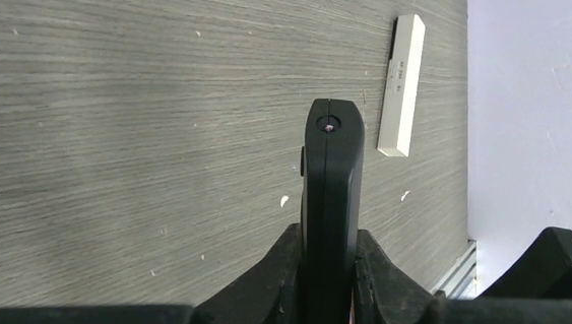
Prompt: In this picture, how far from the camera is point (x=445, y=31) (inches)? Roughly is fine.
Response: approx. 24 in

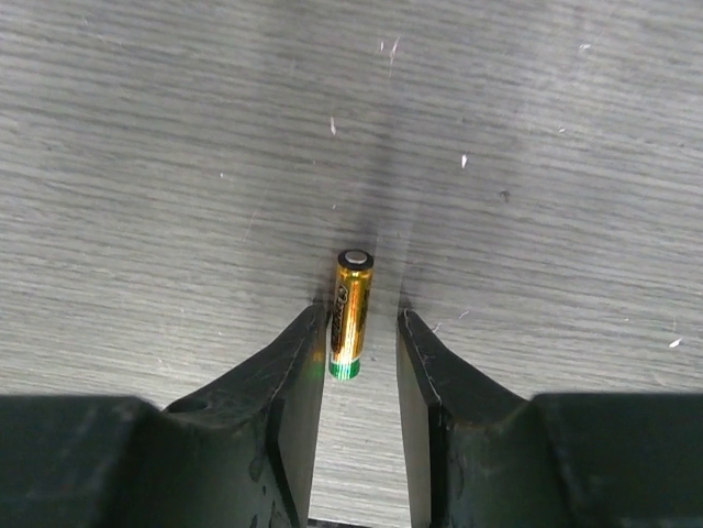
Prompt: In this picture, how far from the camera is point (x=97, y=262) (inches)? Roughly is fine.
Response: approx. 6 in

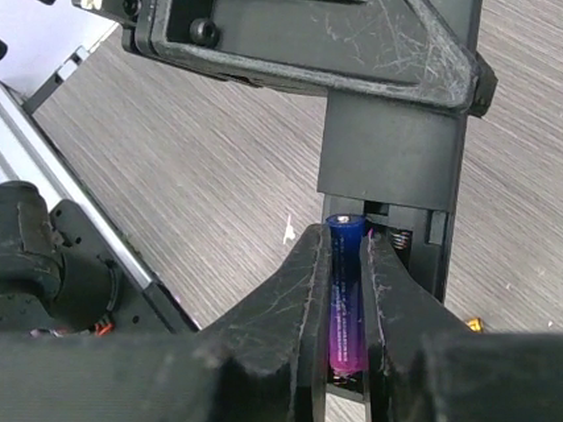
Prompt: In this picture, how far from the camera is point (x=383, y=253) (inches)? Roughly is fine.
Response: approx. 5 in

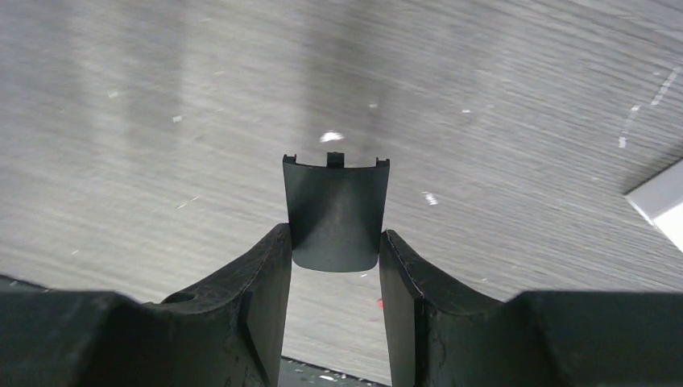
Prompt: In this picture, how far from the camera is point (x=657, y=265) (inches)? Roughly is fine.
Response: approx. 8 in

